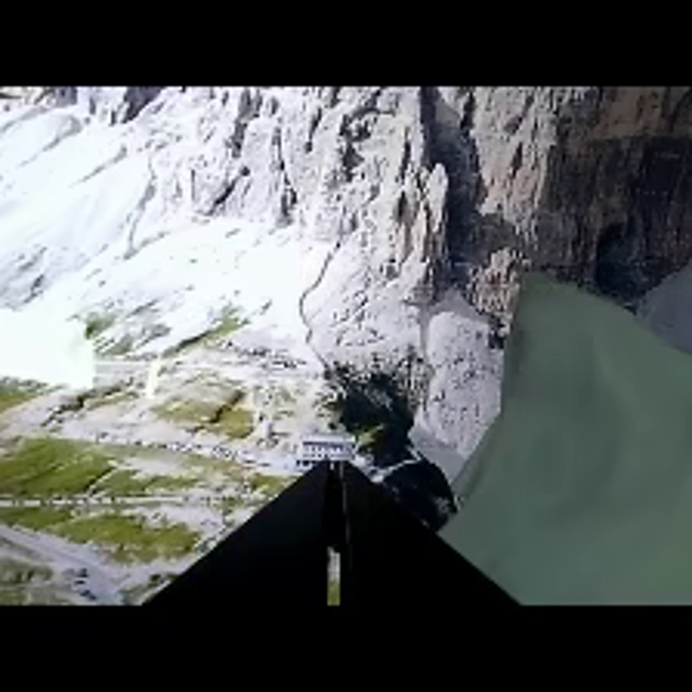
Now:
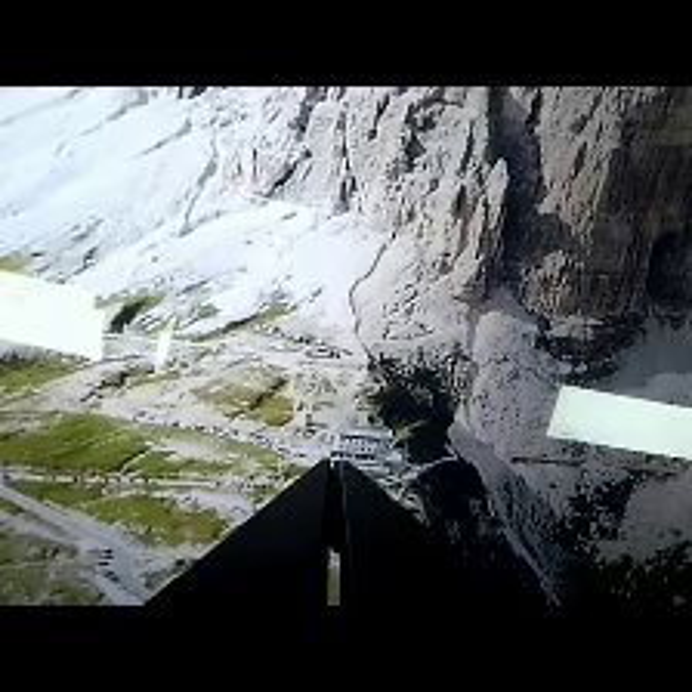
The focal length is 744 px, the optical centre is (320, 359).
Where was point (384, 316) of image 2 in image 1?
[335, 325]
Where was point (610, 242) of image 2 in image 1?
[554, 237]
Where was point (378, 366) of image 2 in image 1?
[334, 373]
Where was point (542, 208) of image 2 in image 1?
[483, 208]
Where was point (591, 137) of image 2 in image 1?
[527, 136]
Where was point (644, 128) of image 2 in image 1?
[578, 124]
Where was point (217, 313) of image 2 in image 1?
[169, 332]
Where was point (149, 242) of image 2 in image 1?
[95, 267]
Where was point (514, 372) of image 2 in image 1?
[470, 371]
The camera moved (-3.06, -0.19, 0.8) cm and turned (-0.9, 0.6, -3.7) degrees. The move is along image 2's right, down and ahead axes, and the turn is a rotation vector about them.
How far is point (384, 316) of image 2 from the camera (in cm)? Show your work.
Match in image 1: (335, 325)
Lens distortion: small
Corrected for the turn = (335, 325) rotated by (0.9, -0.6, 3.7) degrees = (330, 314)
Disparity in x = 330 − 384 = -54 px
Pixels from centre = 330 − 320 = 10 px
Depth = (focal length × move right − pixels from centre × move ahead) ÷ disparity = (744 × (-3.06) − 10 × 0.8) ÷ (-54) = (-2276.64 − 8) ÷ (-54) = -2284.64 ÷ (-54) = 42.3 cm
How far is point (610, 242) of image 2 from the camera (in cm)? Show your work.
Match in image 1: (554, 237)
Lens distortion: small
Corrected for the turn = (554, 237) rotated by (0.9, -0.6, 3.7) degrees = (554, 241)
Disparity in x = 554 − 610 = -56 px
Pixels from centre = 554 − 320 = 234 px
Depth = (focal length × move right − pixels from centre × move ahead) ÷ disparity = (744 × (-3.06) − 234 × 0.8) ÷ (-56) = (-2276.64 − 187.2) ÷ (-56) = -2463.84 ÷ (-56) = 44.0 cm
